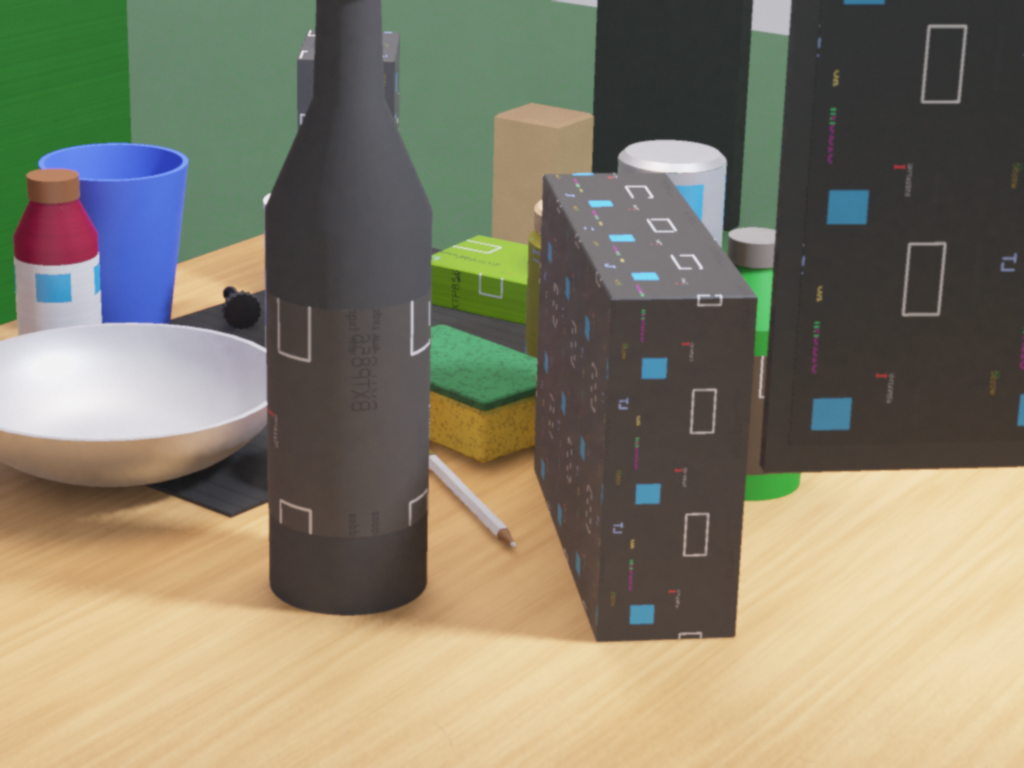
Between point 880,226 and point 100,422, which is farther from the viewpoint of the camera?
point 100,422

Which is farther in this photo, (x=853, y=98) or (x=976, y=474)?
(x=976, y=474)

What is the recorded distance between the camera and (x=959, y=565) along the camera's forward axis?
112.4 cm

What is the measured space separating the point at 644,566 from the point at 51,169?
0.49 metres

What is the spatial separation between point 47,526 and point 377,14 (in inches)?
12.97

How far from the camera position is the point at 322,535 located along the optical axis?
3.414 feet

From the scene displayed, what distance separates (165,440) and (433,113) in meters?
4.12

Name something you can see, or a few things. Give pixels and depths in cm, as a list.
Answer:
- bolt [240,308]: 142.1 cm
- pencil [470,500]: 116.8 cm

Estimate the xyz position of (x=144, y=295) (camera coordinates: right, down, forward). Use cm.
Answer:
(-22.6, -5.4, 139.1)

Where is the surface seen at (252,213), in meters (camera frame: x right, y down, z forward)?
(-0.503, -0.331, 4.385)

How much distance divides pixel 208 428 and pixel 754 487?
287 mm

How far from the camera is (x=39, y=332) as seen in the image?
4.176 feet

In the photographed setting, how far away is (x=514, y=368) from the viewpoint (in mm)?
1265

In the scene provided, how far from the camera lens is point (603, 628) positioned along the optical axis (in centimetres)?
103.1

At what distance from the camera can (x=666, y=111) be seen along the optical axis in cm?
435.0

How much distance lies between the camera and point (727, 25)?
4225 mm

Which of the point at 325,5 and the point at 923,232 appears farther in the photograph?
the point at 325,5

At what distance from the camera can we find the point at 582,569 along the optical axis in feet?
3.50
